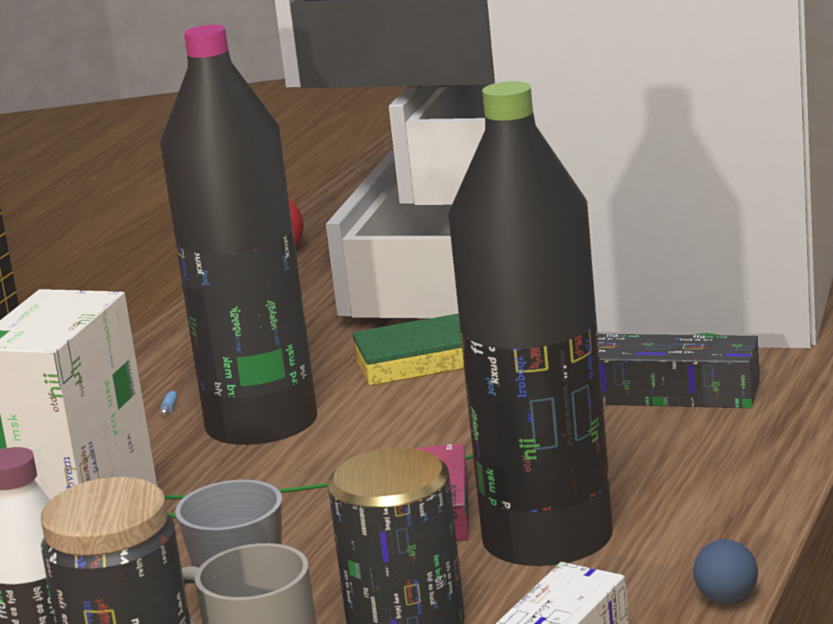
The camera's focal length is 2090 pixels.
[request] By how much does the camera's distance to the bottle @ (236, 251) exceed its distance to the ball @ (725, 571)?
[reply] Relative to the camera, the bottle @ (236, 251) is deeper than the ball @ (725, 571) by 0.25 m.
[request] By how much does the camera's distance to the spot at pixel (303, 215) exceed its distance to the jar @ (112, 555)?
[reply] Relative to the camera, the spot at pixel (303, 215) is deeper than the jar @ (112, 555) by 0.91 m.
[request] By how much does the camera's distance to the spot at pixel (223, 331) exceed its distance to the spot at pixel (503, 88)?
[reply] Relative to the camera, the spot at pixel (223, 331) is deeper than the spot at pixel (503, 88) by 0.26 m.
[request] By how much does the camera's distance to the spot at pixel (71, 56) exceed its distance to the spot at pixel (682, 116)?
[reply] Relative to the camera, the spot at pixel (71, 56) is deeper than the spot at pixel (682, 116) by 3.33 m.
